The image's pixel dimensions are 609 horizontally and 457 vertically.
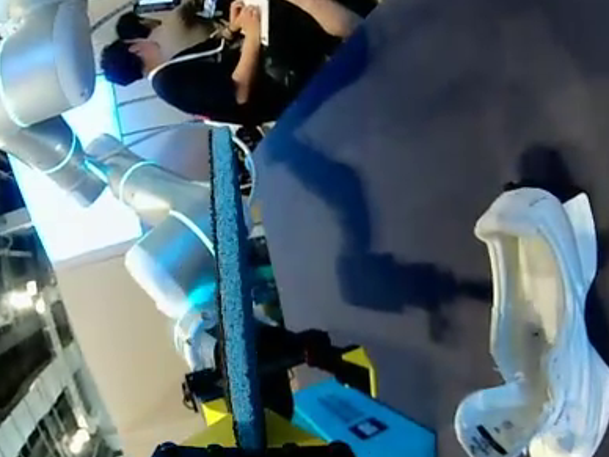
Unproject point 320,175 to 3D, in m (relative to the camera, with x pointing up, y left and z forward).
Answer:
(0.107, -0.034, 0.662)

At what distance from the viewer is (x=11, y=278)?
163.03 inches

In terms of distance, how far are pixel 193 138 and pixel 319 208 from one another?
64.46 inches

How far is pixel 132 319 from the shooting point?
2.062m

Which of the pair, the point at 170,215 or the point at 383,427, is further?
the point at 383,427

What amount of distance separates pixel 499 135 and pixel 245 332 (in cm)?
33.6

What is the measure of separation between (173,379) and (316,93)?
238.5 centimetres

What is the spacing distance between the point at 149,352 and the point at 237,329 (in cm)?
249.9

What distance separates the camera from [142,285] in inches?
14.73

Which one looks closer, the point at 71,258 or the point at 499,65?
the point at 499,65

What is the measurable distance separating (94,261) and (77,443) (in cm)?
572.1

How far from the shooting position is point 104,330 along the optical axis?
1.974 meters

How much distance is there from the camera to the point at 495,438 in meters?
0.181

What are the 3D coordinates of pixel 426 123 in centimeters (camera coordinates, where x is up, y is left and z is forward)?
(13.7, -15.7, 39.1)

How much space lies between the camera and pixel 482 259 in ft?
1.144

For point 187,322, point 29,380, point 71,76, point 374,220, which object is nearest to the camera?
point 71,76

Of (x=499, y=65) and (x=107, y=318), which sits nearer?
(x=499, y=65)

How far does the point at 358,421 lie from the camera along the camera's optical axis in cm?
53.0

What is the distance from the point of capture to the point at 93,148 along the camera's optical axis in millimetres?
504

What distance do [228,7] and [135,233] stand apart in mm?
1579

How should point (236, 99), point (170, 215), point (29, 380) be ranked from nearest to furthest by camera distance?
point (170, 215) → point (236, 99) → point (29, 380)

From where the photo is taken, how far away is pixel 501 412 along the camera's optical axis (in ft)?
0.657

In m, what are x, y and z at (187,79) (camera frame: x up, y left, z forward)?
(0.619, 0.440, 1.187)
